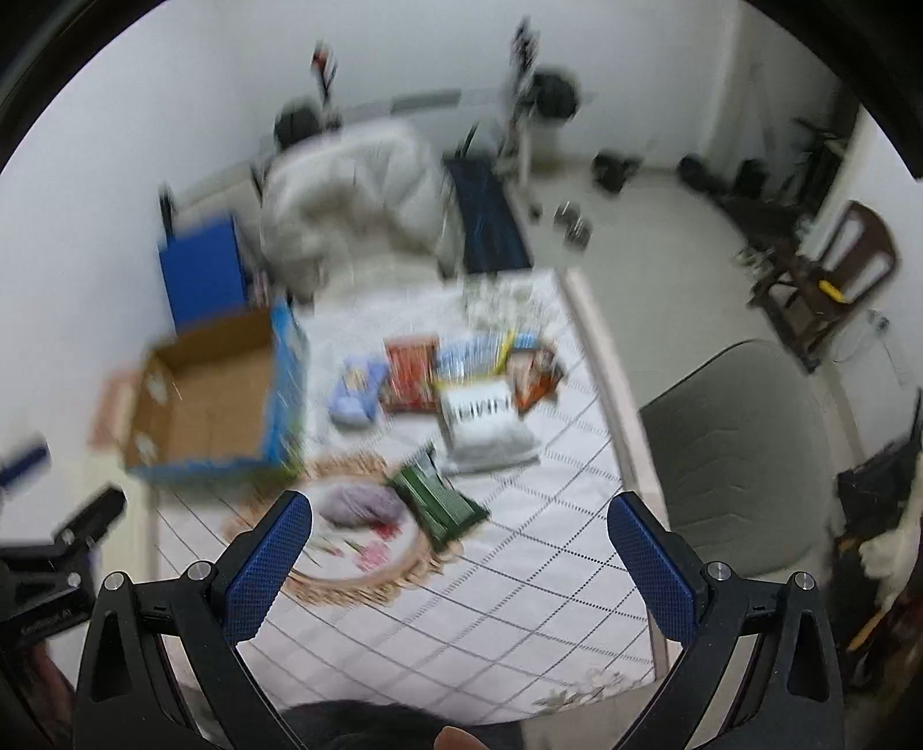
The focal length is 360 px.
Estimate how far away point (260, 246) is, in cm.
101.1
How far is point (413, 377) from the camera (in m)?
0.533
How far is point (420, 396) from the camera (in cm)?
52.1
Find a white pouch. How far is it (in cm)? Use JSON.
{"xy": [485, 424], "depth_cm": 48.4}
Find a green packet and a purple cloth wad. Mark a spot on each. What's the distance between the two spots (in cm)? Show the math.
Green packet: pixel (439, 502), depth ≈ 46.2 cm
Purple cloth wad: pixel (361, 505), depth ≈ 45.6 cm
Difference in the image plane ≈ 10.6 cm
Depth difference = 46.2 - 45.6 = 0.6 cm
Straight-line distance = √(difference in the image plane² + depth difference²) = √(10.6² + 0.6²) = 10.6 cm
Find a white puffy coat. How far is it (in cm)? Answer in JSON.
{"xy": [346, 191], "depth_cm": 83.7}
